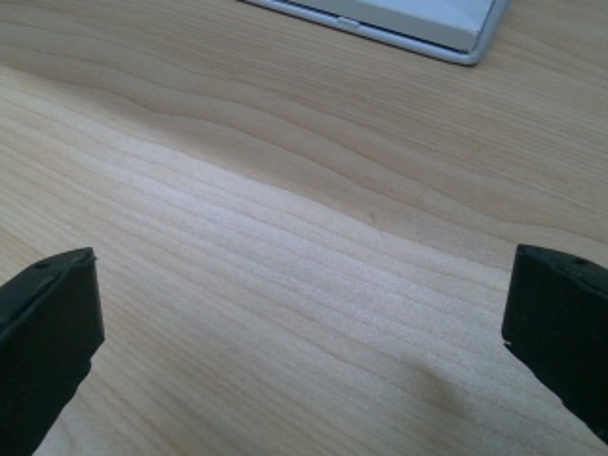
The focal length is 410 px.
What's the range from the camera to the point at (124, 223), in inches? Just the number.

5.2

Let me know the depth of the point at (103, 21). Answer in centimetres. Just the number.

19.0

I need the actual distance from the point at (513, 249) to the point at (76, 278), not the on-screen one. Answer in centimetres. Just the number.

12.7

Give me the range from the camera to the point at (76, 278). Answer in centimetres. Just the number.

7.0

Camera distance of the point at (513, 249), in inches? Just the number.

5.4

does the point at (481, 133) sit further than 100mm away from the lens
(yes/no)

Yes.

